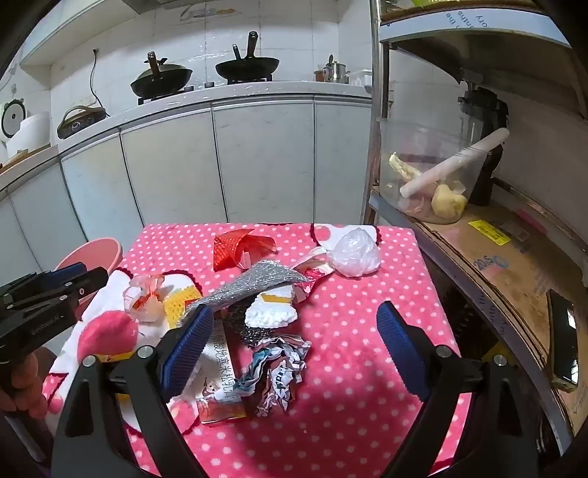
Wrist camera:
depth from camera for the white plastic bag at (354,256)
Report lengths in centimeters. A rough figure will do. roughly 28 centimeters
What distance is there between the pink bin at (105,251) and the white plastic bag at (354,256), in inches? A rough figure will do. roughly 21 inches
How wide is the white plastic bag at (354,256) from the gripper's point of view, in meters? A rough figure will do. roughly 0.06 meters
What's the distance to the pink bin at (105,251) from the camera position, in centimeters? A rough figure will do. roughly 39 centimeters
